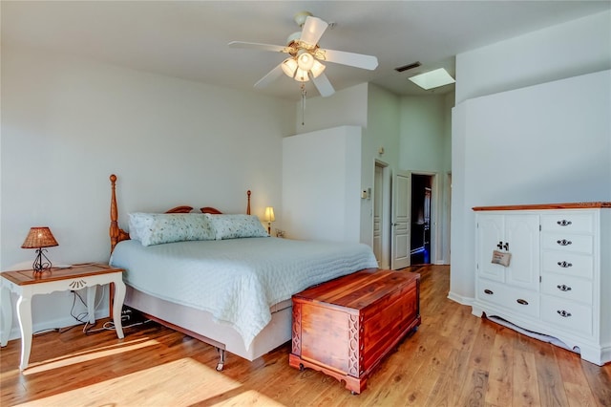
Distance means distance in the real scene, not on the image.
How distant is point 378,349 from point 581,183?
2.51 metres

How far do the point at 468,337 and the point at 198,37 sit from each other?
12.7 feet

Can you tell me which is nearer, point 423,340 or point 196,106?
point 423,340

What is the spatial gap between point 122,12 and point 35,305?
2.83 metres

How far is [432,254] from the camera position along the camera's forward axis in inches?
256

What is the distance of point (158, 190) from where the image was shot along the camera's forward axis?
152 inches

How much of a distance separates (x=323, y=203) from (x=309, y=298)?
280 cm

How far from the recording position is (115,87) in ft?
11.7

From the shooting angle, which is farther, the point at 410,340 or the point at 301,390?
the point at 410,340

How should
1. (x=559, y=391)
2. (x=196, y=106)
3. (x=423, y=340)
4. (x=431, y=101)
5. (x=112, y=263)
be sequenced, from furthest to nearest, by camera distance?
(x=431, y=101) > (x=196, y=106) > (x=112, y=263) > (x=423, y=340) > (x=559, y=391)

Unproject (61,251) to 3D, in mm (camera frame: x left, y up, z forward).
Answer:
(2469, -488, 3176)

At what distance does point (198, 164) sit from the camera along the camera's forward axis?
428cm

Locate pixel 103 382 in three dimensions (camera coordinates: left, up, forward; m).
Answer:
(1.37, -1.21, 2.13)

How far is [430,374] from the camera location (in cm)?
220

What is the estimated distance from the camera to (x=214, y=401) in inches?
75.2

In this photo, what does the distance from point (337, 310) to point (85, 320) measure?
2.82 metres

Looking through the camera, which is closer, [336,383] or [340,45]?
[336,383]

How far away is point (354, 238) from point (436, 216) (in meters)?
2.65

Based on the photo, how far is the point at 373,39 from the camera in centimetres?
334

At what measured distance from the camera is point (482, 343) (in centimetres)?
270

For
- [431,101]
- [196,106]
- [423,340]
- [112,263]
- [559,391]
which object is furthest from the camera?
[431,101]

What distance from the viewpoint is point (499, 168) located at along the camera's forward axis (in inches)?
138

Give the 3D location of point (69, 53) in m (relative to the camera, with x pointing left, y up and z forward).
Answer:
(2.45, 1.55, 3.25)
